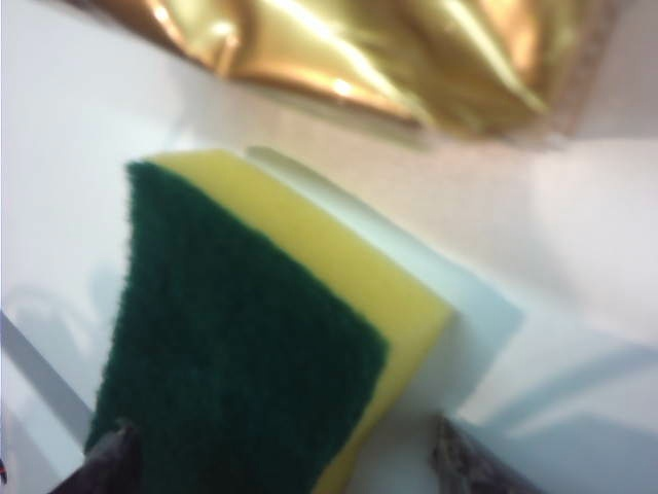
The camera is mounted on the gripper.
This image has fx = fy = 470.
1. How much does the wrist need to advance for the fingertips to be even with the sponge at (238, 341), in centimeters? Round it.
1cm
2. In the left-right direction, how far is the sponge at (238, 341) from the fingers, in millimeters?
Left: 12mm
